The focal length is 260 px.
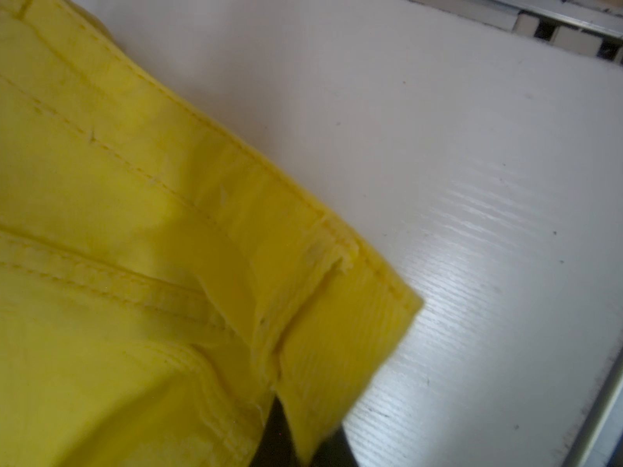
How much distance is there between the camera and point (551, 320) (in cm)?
11.7

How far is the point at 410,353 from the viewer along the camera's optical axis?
0.124 meters

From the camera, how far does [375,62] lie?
0.125 meters

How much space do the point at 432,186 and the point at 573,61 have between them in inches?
2.98

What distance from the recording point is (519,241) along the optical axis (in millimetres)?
118

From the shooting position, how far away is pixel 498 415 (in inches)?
4.74

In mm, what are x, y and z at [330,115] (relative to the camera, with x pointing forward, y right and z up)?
(127, 9, 54)

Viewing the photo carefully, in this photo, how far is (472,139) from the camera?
4.73 inches

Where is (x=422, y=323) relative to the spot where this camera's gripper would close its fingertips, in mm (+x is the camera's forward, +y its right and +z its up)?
(28, 55, 10)

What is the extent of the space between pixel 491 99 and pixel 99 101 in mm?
179

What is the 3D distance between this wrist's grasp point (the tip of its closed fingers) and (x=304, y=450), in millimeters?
35

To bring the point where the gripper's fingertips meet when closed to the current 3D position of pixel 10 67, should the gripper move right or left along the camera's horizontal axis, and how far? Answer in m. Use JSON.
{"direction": "left", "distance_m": 0.130}

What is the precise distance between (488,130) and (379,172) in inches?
1.97

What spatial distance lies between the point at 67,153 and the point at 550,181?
213 mm

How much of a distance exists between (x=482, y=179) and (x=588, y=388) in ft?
0.305

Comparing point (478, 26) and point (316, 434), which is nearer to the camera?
point (316, 434)

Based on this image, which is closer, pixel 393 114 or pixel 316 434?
pixel 316 434

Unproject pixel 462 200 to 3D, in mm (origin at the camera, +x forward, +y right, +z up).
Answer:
(121, 68, 14)

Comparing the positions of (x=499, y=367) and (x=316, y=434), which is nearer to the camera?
(x=316, y=434)

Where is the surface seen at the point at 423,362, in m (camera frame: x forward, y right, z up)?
(0.124, 0.051, -0.055)

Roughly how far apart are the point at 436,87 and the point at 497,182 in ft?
0.160

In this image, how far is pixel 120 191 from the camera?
116 millimetres

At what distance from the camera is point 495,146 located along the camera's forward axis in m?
0.119

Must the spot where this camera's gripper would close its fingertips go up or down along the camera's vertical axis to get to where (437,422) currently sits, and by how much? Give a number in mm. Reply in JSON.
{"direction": "down", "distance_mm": 33}

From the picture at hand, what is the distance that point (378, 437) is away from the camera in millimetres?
127
